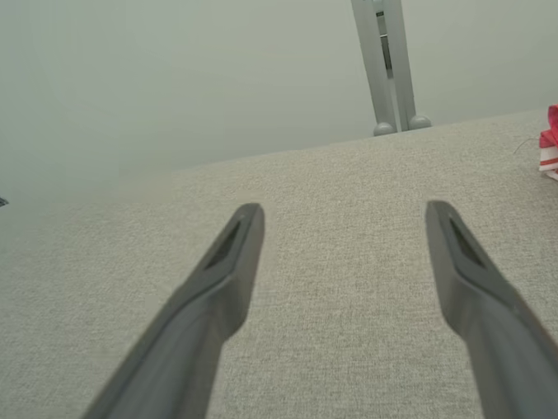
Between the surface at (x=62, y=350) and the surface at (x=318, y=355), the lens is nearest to the surface at (x=318, y=355).
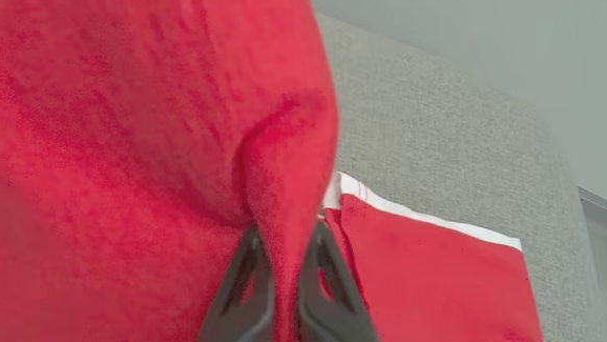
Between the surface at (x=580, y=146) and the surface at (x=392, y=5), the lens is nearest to the surface at (x=392, y=5).
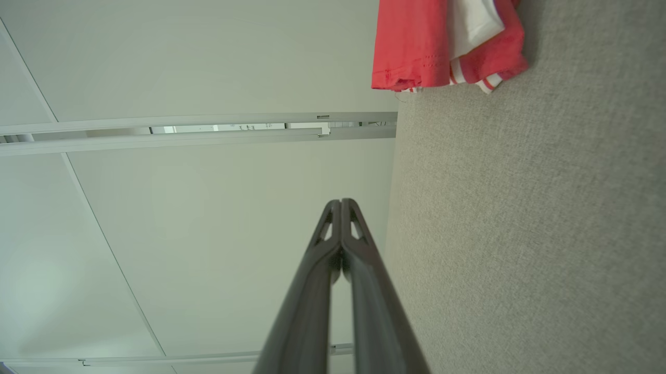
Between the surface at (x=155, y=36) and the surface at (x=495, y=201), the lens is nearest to the surface at (x=495, y=201).
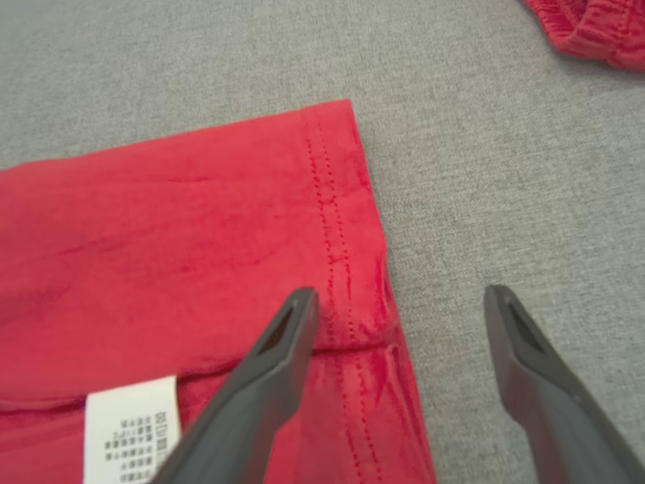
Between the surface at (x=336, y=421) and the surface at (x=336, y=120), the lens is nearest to the surface at (x=336, y=421).
